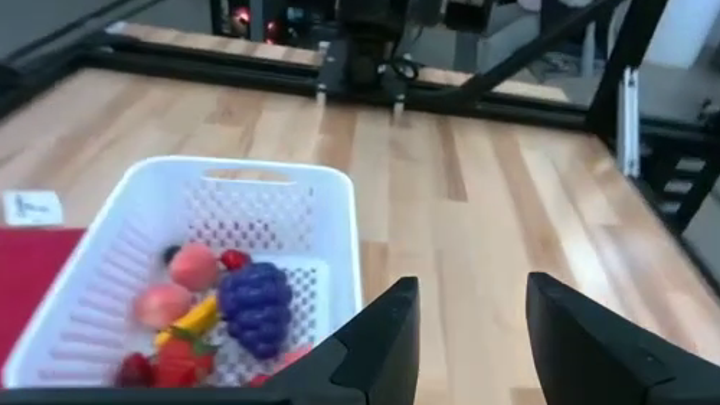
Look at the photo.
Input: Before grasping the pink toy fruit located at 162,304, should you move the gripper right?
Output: Nope
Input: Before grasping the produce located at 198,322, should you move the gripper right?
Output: Nope
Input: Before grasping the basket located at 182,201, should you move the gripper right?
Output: Nope
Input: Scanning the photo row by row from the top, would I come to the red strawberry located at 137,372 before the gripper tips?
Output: Nope
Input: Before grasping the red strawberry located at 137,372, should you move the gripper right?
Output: Nope
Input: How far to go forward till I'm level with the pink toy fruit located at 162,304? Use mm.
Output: 173 mm
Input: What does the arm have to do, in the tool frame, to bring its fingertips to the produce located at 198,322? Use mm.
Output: 162 mm left, 115 mm down and 165 mm forward
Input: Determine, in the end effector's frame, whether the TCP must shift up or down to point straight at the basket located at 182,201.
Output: Down
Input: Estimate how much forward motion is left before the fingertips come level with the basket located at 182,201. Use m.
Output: 0.248 m
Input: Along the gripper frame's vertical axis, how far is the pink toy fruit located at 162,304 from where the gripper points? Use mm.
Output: 107 mm down
